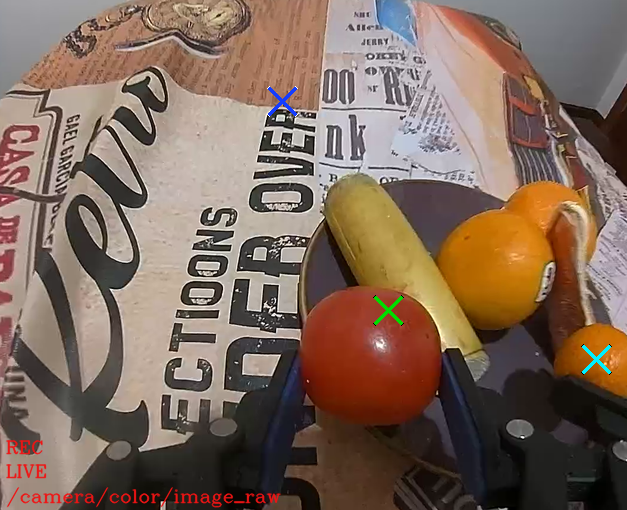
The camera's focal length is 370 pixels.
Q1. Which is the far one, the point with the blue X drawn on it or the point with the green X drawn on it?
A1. point with the blue X drawn on it

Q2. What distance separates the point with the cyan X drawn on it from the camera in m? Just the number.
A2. 0.096

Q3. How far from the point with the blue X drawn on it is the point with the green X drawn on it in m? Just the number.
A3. 0.249

